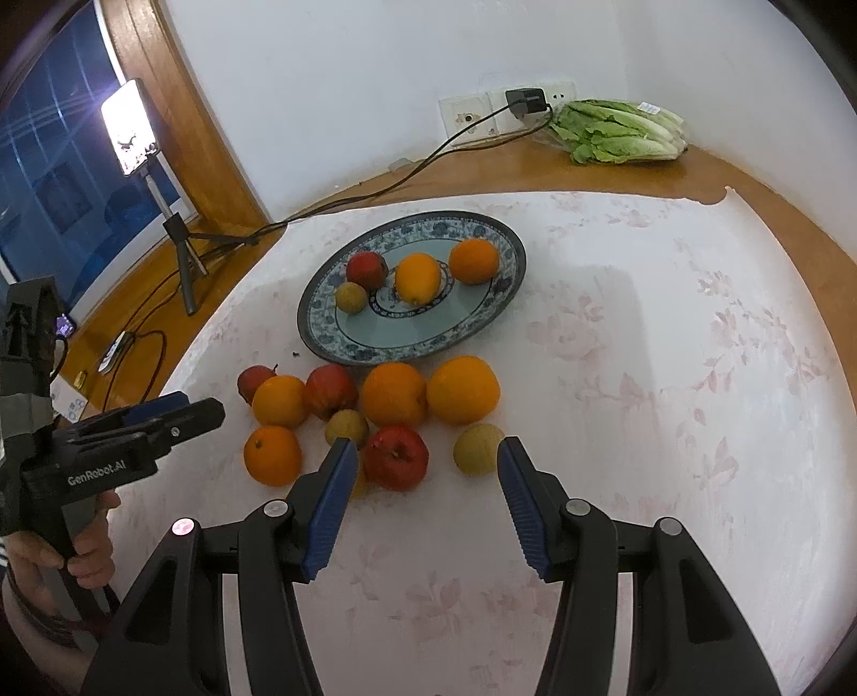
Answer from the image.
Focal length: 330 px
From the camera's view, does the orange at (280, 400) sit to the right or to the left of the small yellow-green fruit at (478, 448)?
Left.

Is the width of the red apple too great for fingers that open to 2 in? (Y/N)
N.

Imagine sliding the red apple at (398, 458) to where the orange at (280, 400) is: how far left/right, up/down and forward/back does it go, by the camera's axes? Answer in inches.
Left by 2.9 in / up by 0.7 in / forward by 1.5 in.

